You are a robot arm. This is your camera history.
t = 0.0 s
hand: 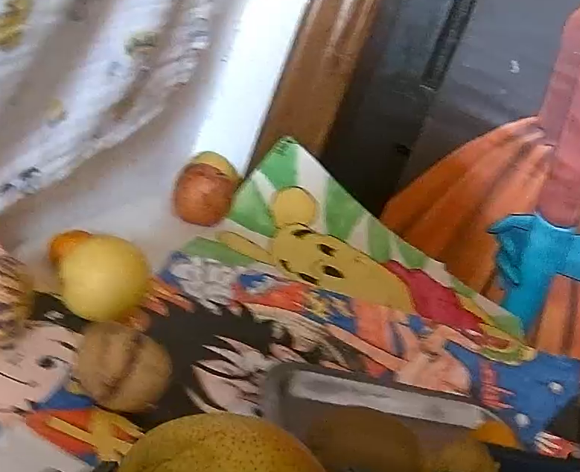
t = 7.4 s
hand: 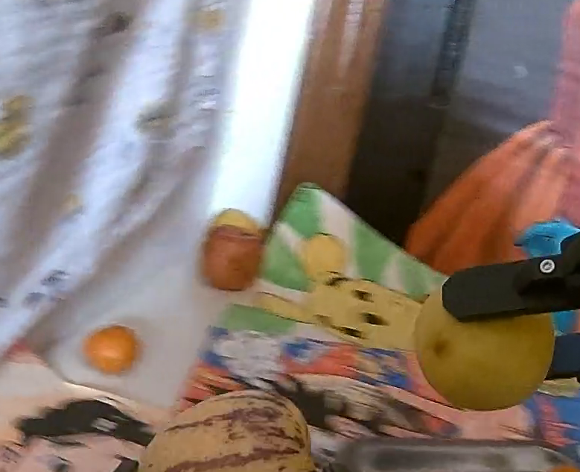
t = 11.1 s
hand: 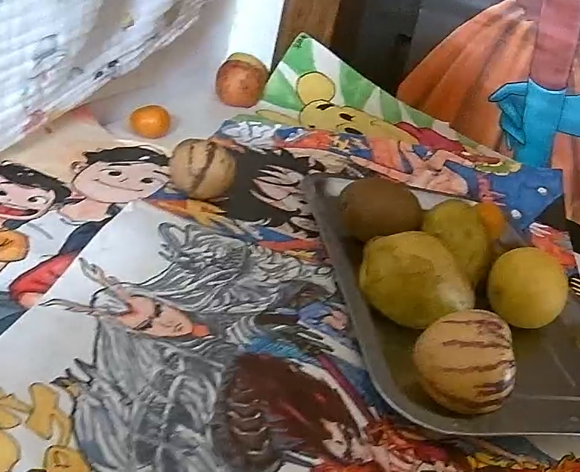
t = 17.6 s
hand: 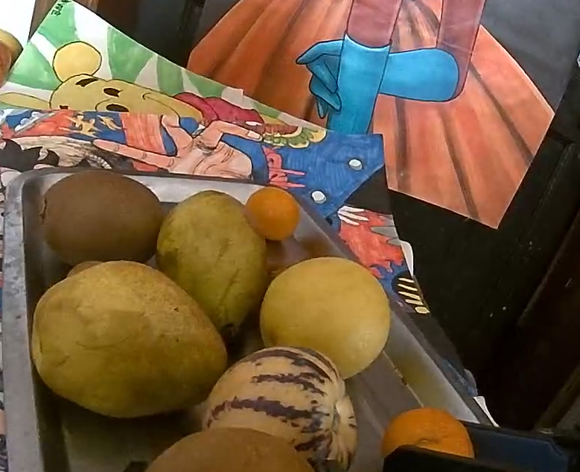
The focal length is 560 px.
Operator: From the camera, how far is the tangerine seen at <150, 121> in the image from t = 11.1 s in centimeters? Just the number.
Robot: 51.4
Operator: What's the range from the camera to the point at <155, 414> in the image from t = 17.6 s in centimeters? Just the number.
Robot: 19.6
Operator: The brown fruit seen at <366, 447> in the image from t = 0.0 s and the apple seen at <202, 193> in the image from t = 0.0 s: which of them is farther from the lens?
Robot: apple
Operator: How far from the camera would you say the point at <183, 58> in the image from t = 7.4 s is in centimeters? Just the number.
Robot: 39.3
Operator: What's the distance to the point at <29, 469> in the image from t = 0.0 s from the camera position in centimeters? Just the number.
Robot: 20.1
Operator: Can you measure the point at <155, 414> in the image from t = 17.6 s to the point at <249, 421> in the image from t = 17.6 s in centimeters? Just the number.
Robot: 5.8
